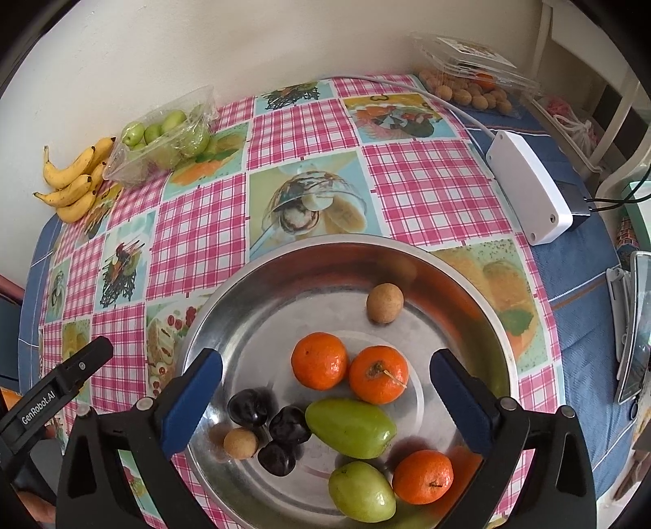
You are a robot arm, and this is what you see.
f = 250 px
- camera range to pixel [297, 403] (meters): 0.16
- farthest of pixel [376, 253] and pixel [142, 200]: pixel [142, 200]
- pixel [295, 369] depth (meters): 0.15
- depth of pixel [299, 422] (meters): 0.14
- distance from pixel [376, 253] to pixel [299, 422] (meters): 0.12
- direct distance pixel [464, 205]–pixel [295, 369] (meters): 0.20
